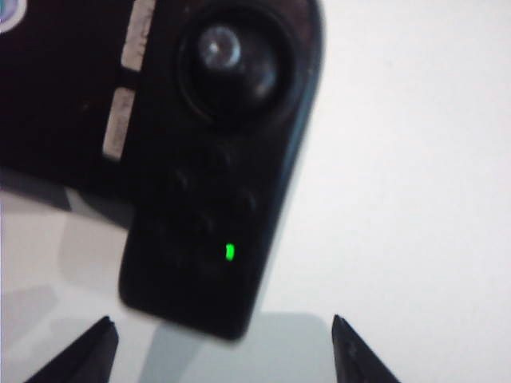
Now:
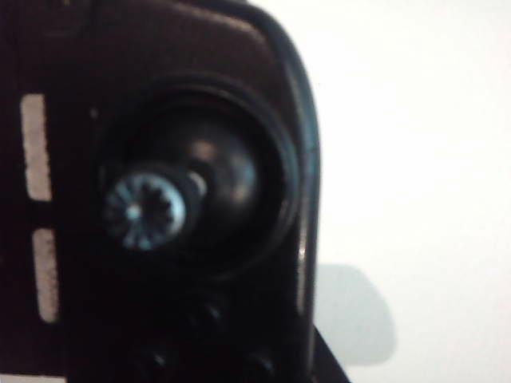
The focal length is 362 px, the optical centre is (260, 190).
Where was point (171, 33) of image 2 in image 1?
out of view
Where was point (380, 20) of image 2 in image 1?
[445, 27]
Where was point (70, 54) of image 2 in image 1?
out of view
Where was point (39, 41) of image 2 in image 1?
out of view
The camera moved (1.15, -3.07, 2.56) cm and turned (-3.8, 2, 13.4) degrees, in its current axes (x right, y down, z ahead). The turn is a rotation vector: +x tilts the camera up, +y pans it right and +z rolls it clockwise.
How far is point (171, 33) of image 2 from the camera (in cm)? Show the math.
In image 1: out of view, so can't triangulate
Estimated depth ≈ 5.6 cm
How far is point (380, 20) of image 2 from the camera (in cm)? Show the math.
In image 1: (445, 27)
Lens distortion: small
Corrected for the turn = (445, 27) rotated by (3.8, -2, -13.4) degrees = (390, -38)
Disparity in y = -38 − 20 = -58 px
Pixels from centre = -38 − 190 = -228 px
Depth = (focal length × move down − pixels from centre × move ahead) / disparity = (362 × (-3.07) − (-228) × 2.56) / (-58) = (-1111.34 − (-583.68)) / (-58) = -527.66 / (-58) = 9.1 cm
